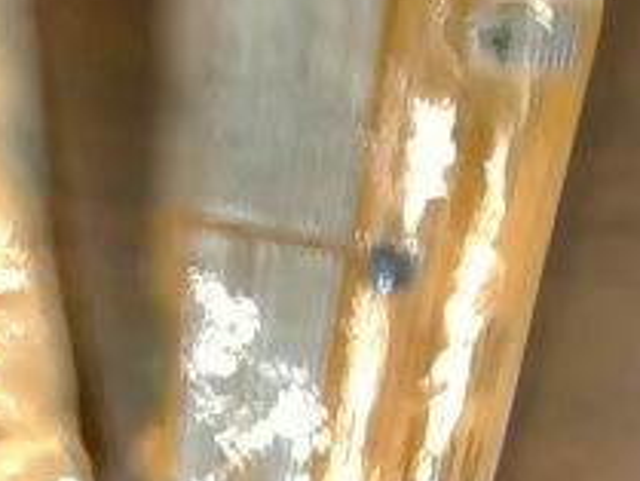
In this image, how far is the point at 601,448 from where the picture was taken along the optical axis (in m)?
0.257

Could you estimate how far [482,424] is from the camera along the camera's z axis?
22.7 centimetres

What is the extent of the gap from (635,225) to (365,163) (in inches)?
2.91

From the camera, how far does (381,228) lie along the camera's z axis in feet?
0.671

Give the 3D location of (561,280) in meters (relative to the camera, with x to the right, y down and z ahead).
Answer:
(0.058, 0.010, 0.241)

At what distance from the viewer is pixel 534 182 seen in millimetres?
203

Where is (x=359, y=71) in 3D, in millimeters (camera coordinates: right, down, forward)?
(7, -32, 192)

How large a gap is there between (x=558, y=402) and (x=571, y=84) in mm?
92

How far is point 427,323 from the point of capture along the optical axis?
8.36 inches

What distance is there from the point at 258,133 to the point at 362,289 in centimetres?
3.9

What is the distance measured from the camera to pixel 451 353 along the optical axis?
0.706ft

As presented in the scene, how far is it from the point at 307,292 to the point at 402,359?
1.01 inches

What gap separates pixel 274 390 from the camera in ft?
0.729

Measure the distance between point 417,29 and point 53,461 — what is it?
0.149m

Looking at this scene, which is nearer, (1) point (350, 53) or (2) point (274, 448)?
(1) point (350, 53)

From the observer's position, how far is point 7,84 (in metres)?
0.231

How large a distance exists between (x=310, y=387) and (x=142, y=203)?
0.199 ft

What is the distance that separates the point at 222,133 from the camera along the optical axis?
201mm

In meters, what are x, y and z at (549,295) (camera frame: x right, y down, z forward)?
(0.056, 0.014, 0.242)
